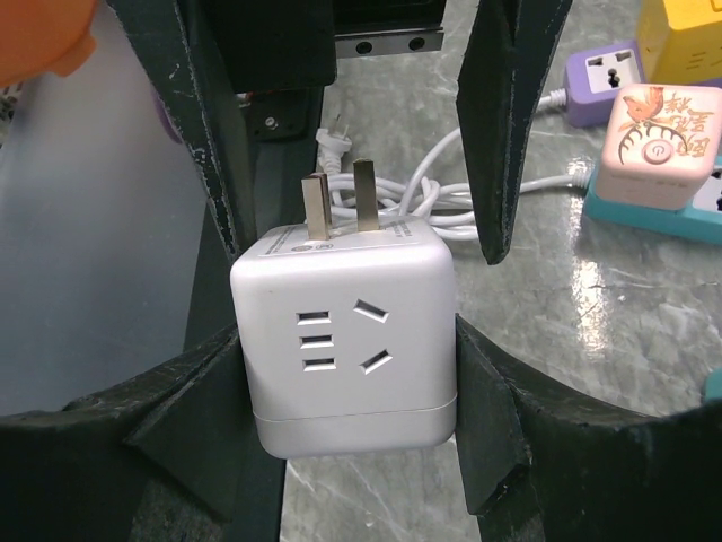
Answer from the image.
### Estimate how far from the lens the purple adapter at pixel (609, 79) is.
33.4 cm.

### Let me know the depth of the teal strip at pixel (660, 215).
29.6 cm.

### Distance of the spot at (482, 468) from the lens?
9.9 cm.

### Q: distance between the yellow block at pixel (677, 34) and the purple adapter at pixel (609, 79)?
6.2 cm.

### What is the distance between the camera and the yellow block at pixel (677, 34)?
27.3 cm.

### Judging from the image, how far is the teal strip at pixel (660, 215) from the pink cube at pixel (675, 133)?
6.8 cm.

